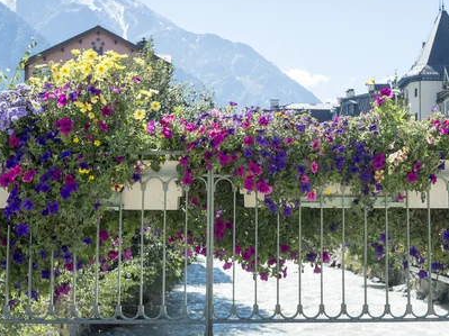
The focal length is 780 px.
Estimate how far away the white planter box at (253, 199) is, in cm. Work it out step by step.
Opposite edges: (243, 198), (264, 198)
True span ≈ 14.8 cm
Apparent span = 264 − 243 = 21 px
Depth = focal length × true span / apparent span = 780 × 14.8 / 21 = 549.7 cm
